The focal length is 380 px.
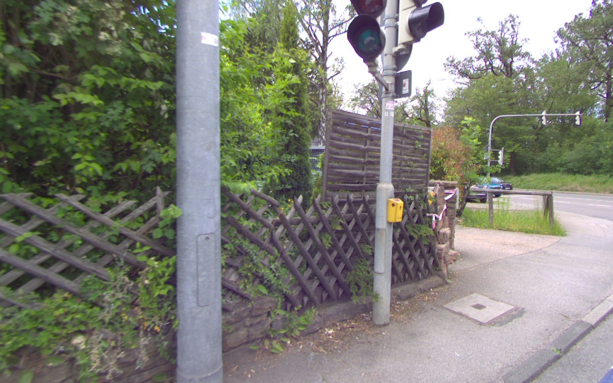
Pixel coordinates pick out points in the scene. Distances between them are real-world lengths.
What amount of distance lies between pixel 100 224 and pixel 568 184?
136ft

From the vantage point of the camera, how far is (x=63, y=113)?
224cm

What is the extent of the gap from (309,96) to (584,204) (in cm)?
2344

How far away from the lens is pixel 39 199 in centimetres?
232

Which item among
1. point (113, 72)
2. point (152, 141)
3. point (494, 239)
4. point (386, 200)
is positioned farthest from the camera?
point (494, 239)

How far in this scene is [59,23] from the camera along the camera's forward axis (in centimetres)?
214

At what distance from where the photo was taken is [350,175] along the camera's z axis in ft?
12.3

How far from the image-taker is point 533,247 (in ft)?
23.7

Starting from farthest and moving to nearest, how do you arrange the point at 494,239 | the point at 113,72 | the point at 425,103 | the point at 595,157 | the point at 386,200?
1. the point at 425,103
2. the point at 595,157
3. the point at 494,239
4. the point at 386,200
5. the point at 113,72

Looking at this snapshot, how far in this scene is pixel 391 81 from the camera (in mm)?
3417

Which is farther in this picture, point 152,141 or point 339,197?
point 339,197

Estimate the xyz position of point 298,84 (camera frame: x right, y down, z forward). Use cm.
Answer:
(-10, -127, 468)

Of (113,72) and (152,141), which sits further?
(152,141)

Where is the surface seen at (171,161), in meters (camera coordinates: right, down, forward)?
(-1.80, -0.39, 5.18)

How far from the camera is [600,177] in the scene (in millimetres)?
32872

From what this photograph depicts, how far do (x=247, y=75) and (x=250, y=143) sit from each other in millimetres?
664

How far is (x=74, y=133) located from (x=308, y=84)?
9.94ft

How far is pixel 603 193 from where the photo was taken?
30.4 m

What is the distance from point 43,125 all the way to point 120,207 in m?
0.59

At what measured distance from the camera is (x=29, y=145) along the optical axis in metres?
2.22

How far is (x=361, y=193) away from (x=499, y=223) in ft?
23.6

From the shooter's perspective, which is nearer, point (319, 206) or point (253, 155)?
point (253, 155)

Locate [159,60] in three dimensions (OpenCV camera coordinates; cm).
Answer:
(-90, -77, 235)
